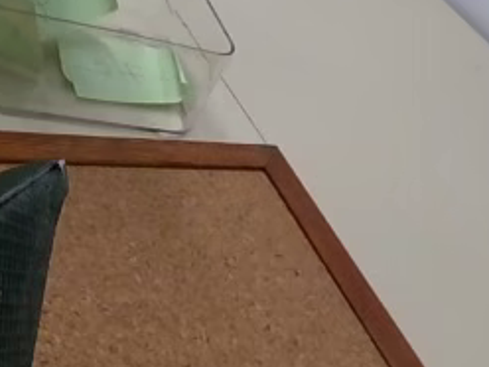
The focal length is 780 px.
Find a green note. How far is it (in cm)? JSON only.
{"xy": [111, 68], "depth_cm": 37.3}
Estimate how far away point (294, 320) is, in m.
0.325
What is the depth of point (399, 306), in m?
0.366
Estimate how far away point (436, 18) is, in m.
0.748
